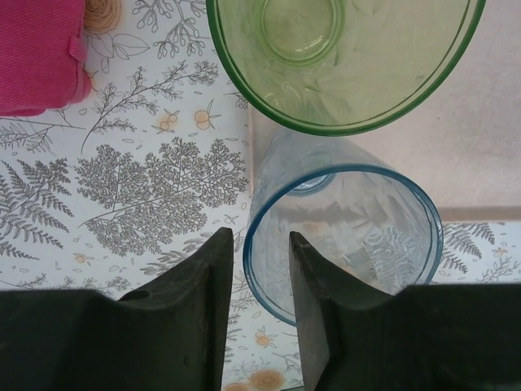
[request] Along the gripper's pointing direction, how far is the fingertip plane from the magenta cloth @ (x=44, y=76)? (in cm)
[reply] 8.9 cm more.
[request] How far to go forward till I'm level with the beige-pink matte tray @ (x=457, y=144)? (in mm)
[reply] Approx. 118 mm.
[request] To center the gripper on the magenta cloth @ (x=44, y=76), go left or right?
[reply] Left, judging by the image.
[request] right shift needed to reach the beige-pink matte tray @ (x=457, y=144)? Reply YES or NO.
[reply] YES.
